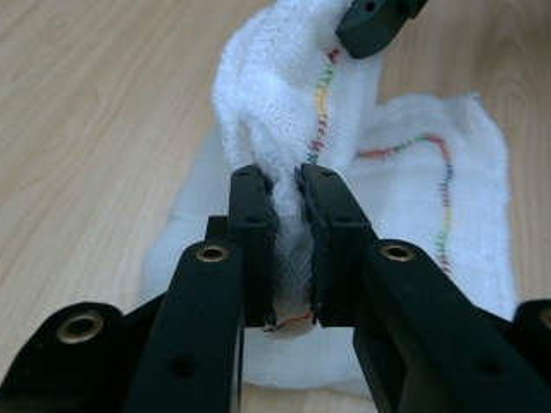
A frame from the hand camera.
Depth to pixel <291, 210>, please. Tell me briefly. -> Depth: 9.8 cm.
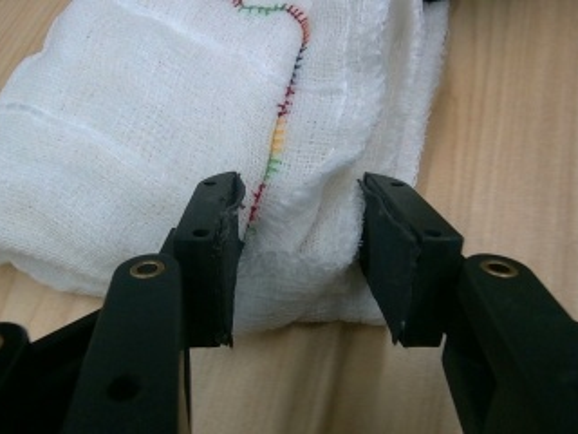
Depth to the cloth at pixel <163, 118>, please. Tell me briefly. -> Depth: 11.4 cm.
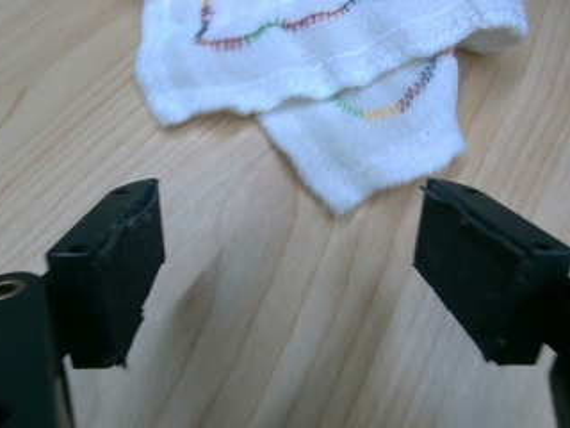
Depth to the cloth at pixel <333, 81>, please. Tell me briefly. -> Depth: 14.5 cm.
